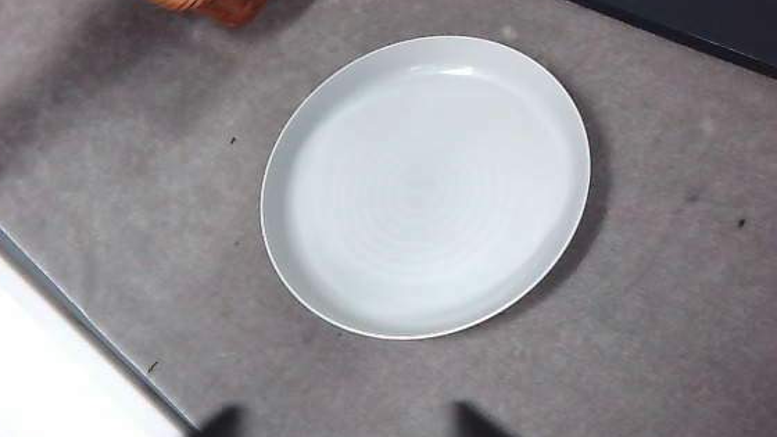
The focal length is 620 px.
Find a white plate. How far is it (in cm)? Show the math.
Position in the image: (426, 181)
Edges: (306, 306), (543, 70)
Apparent size = sqrt((543 - 306)^2 + (306 - 70)^2) = 334 px
True size ≈ 18.4 cm
Distance from the camera = focal length * true size / apparent size = 620 * 18.4 / 334 = 34.2 cm
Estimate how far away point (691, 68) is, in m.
0.333
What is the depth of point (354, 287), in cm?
35.3
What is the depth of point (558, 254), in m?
0.310
